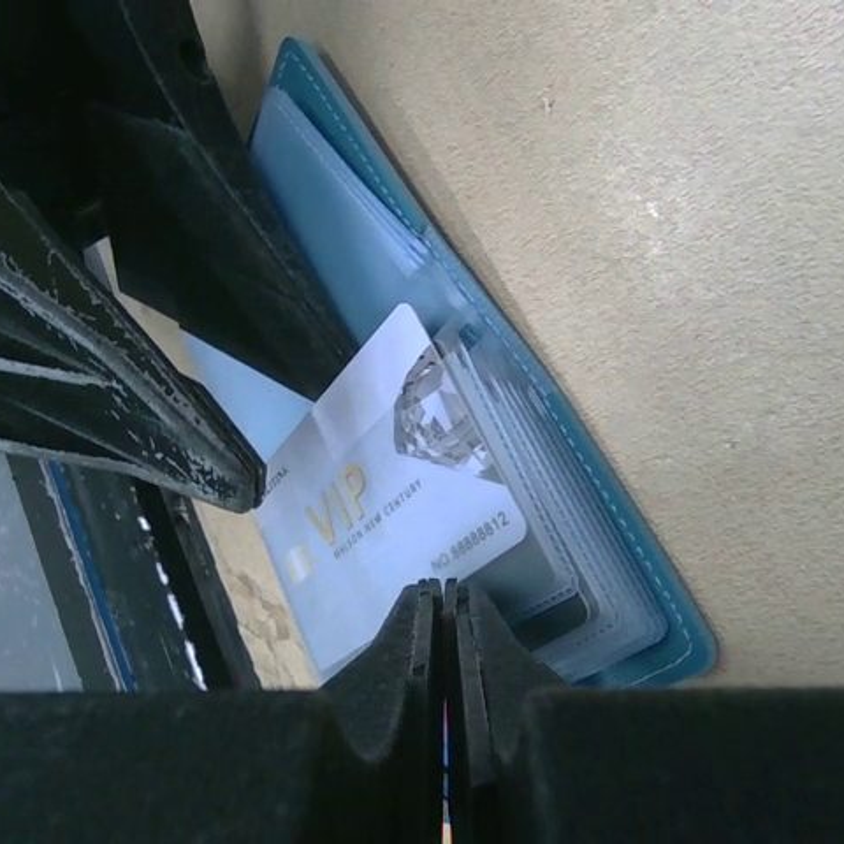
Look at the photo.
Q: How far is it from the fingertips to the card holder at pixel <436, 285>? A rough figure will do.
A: 66 mm
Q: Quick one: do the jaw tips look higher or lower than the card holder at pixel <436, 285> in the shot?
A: lower
